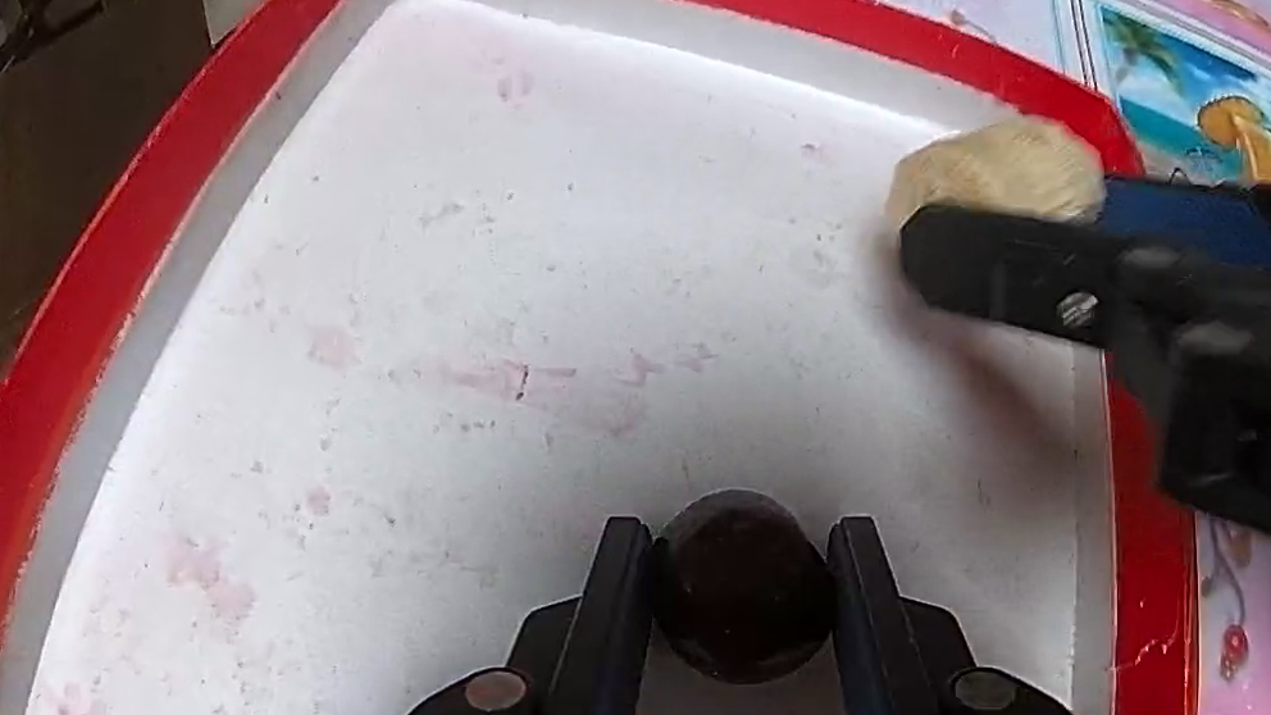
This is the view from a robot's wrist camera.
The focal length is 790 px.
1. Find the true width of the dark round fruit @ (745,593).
26 millimetres.
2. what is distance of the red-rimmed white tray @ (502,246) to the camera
157 millimetres.
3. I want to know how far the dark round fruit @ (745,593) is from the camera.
107 millimetres.
